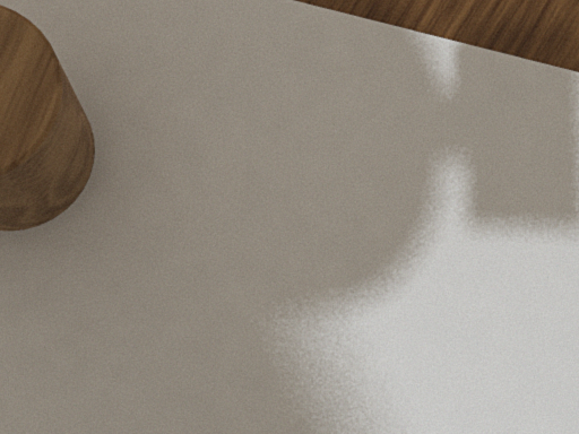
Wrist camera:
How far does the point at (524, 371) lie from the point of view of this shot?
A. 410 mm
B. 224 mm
B
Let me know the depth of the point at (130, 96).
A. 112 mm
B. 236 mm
B
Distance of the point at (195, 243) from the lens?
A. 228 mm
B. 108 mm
A
